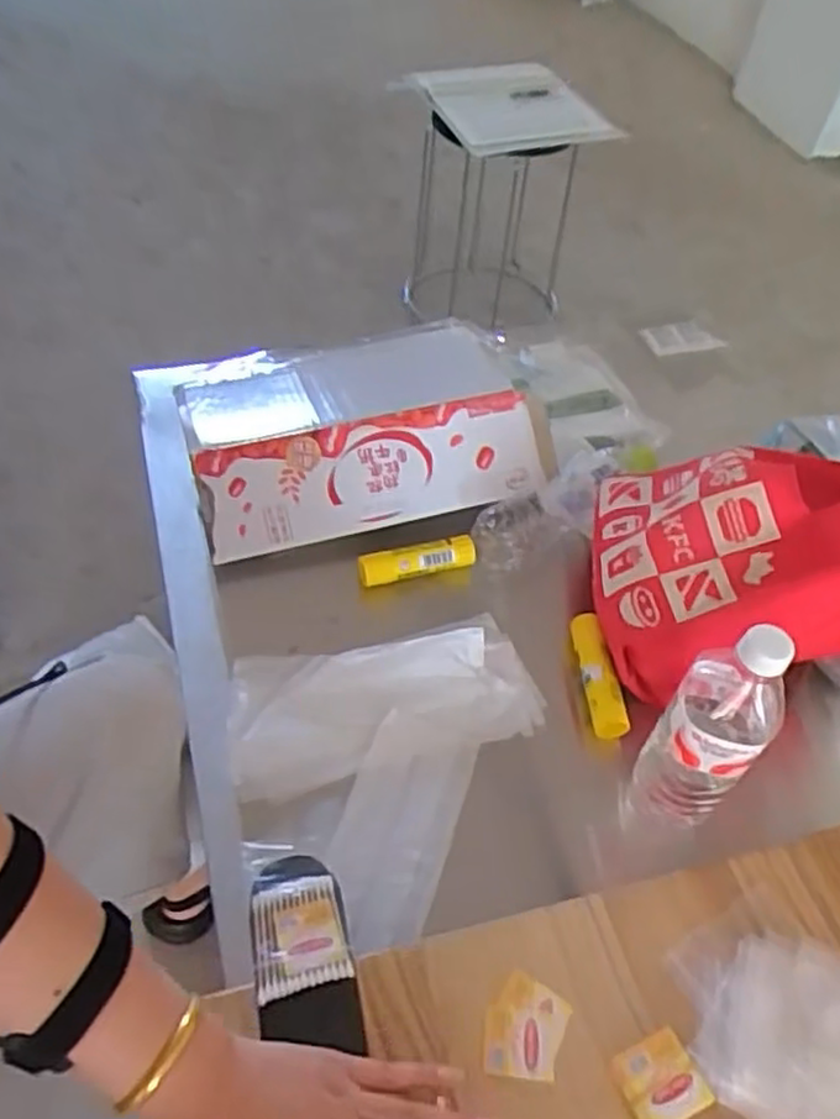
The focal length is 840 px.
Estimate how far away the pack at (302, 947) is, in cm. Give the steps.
Opposite edges: (281, 883), (307, 989)
True span: about 7.3 cm
Span in the image = sqrt((307 - 281)^2 + (989 - 883)^2) = 109 px
Distance from the camera = focal length * true span / span in the image = 840 * 7.3 / 109 = 56.3 cm
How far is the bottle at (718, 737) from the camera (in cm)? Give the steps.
Opposite edges: (778, 627), (663, 818)
True span: about 16.2 cm
Span in the image = sqrt((778 - 663)^2 + (818 - 627)^2) = 223 px
Distance from the camera = focal length * true span / span in the image = 840 * 16.2 / 223 = 61.0 cm
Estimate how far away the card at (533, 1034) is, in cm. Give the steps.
Opposite edges: (529, 974), (501, 1078)
True span: about 6.8 cm
Span in the image = sqrt((529 - 501)^2 + (1078 - 974)^2) = 108 px
Distance from the camera = focal length * true span / span in the image = 840 * 6.8 / 108 = 52.9 cm
